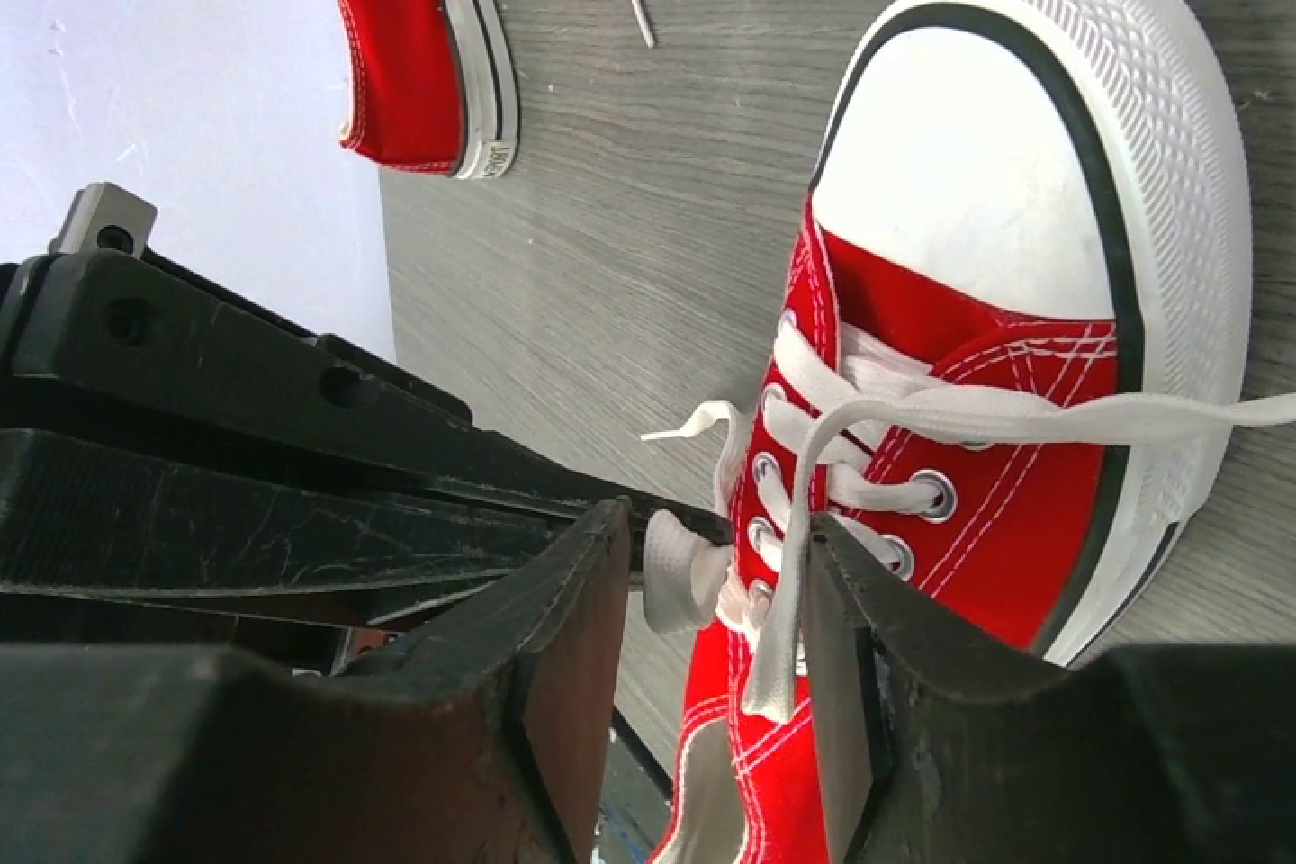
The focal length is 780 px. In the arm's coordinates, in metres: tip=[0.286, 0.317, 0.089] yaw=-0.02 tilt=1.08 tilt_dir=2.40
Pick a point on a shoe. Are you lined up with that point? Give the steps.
Shoe: at (432, 125)
Spot straight below the gripper: (817, 495)
Offset right in the picture ≈ -0.247 m
Offset up in the picture ≈ 0.097 m
Picture right, in the arm's axes = (cos(yaw), sin(yaw)) = (cos(-0.02), sin(-0.02)) = (1.000, -0.020)
Picture up, in the arm's axes = (-sin(yaw), cos(yaw)) = (0.020, 1.000)
Move = offset right × picture right + offset up × picture up = -0.247 × (1.000, -0.020) + 0.097 × (0.020, 1.000) = (-0.245, 0.102) m
New position = tip + move = (0.286, 0.317) + (-0.245, 0.102) = (0.041, 0.419) m
Length of the move = √((-0.245)² + 0.102²) = 0.265 m
Lined up (within 0.02 m)? 0.265 ≥ 0.02, so no
